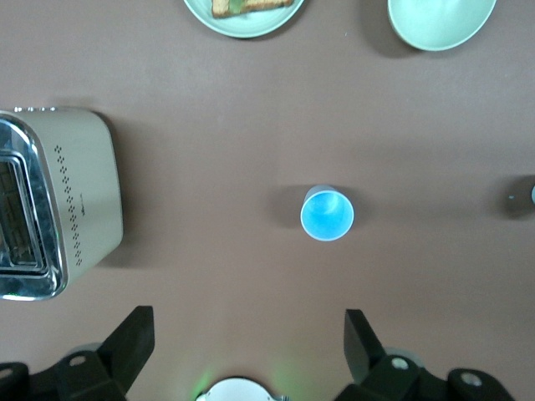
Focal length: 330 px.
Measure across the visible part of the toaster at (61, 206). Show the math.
Physical span ≈ 25.7 cm
Opposite edges: (61, 109), (61, 291)
Span in pixels = 291 - 109 = 182 px
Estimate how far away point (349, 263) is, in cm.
58.6
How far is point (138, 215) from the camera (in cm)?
58.6
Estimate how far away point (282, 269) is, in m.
0.599
